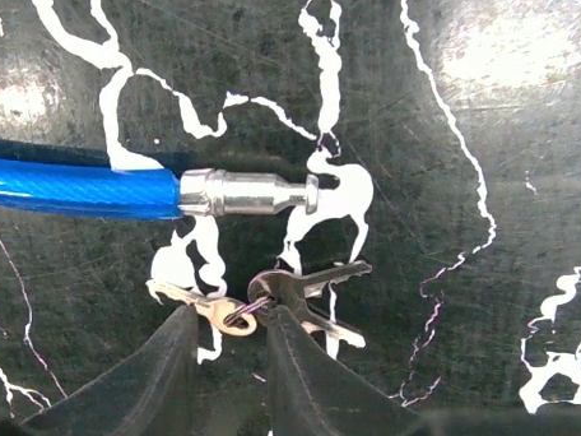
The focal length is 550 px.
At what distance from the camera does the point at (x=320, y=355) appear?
The point at (x=320, y=355) has a depth from the camera of 107 mm.
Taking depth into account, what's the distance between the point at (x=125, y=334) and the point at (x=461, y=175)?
The point at (x=461, y=175) lies at a distance from the point at (x=125, y=334) of about 106 mm.
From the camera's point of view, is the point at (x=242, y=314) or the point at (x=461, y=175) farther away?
From the camera's viewpoint, the farther of the point at (x=461, y=175) and the point at (x=242, y=314) is the point at (x=242, y=314).
